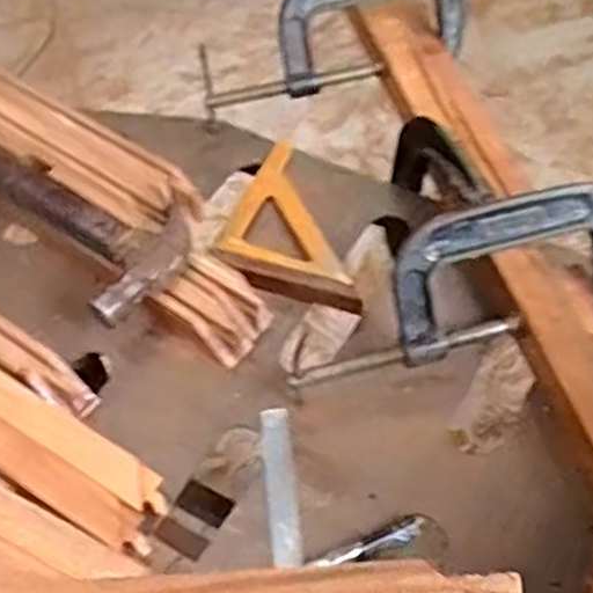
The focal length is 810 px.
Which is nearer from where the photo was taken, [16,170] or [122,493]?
[122,493]

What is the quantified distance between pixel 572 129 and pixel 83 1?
4.531ft

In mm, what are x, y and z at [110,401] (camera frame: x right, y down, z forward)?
(-143, 81, 621)

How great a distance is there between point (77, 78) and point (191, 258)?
1548mm

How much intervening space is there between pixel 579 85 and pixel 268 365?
1.726 m

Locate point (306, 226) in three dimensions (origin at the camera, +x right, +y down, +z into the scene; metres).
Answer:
(0.009, -0.062, 0.724)

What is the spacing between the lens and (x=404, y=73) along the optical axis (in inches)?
31.58

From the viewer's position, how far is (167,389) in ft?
2.072

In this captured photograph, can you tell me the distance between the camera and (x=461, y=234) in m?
0.593

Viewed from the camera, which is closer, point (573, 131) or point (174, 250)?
point (174, 250)

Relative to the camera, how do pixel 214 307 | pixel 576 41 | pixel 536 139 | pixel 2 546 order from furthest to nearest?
pixel 576 41
pixel 536 139
pixel 214 307
pixel 2 546

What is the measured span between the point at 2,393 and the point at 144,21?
1.900 m

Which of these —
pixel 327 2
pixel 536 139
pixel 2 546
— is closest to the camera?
pixel 2 546

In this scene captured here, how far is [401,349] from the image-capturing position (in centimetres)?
60.8

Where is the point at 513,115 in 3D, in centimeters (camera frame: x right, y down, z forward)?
(52.2, -43.4, 196.2)

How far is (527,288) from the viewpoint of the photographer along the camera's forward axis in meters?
0.620

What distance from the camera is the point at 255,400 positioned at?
62.4cm

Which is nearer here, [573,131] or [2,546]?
[2,546]

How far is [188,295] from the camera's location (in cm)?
63.8

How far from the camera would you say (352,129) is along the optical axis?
2018 millimetres

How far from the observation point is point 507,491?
573 millimetres

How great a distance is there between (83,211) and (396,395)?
0.942 feet

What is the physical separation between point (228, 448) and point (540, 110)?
165.3 centimetres
